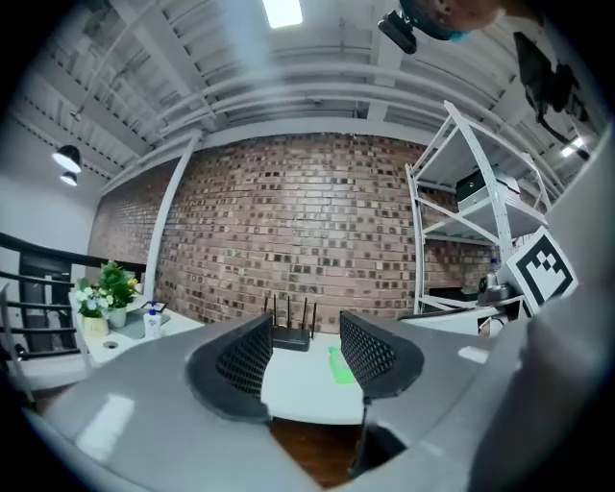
[INFO] the surface at (321,147) depth (from camera): 1085 millimeters
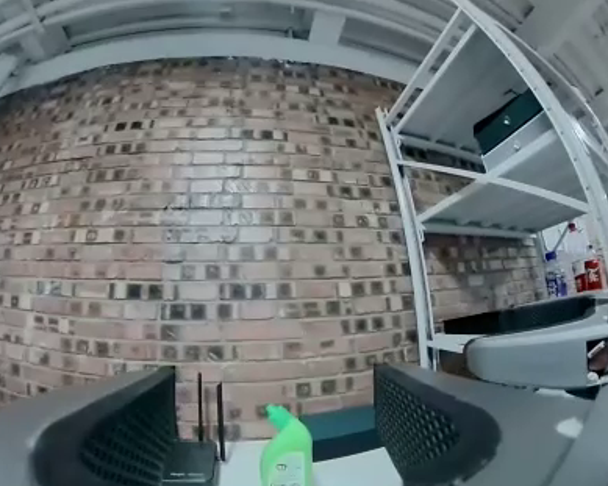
[INFO] the surface at (257,311) depth (from camera): 665 millimeters
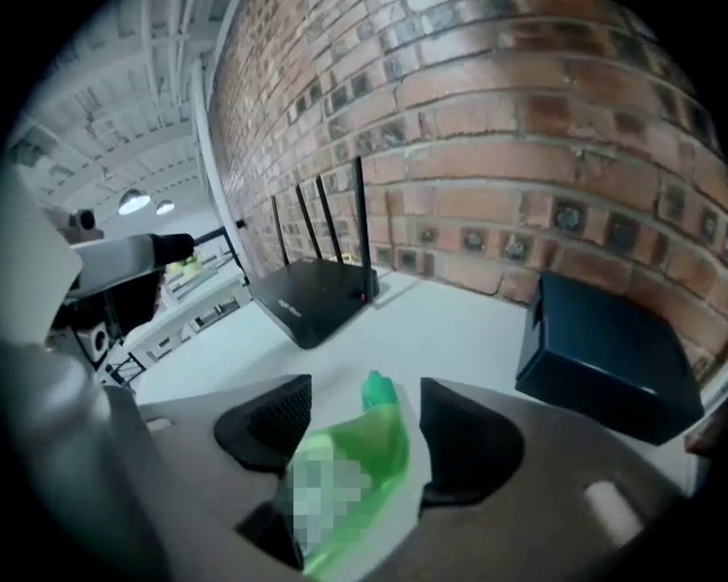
[INFO] the surface at (447,190) depth (from camera): 220 millimeters
